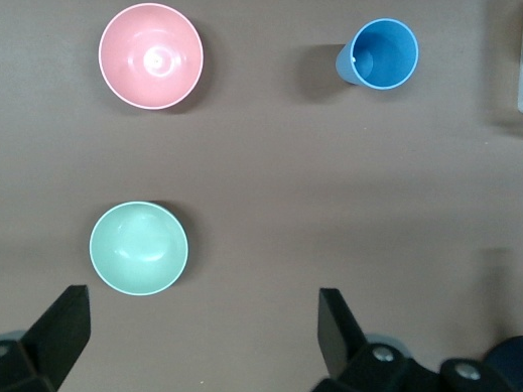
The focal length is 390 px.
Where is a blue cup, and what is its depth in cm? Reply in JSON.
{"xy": [379, 59], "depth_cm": 54.5}
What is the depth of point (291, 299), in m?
0.61
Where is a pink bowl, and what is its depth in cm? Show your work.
Location: (151, 52)
Edges: (151, 3), (151, 108)
Apparent size = 108 - 3 = 105 px
Real size ≈ 13.5 cm
Distance = focal length * real size / apparent size = 390 * 13.5 / 105 = 50.1 cm
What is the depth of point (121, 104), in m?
0.56
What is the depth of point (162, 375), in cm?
61.6
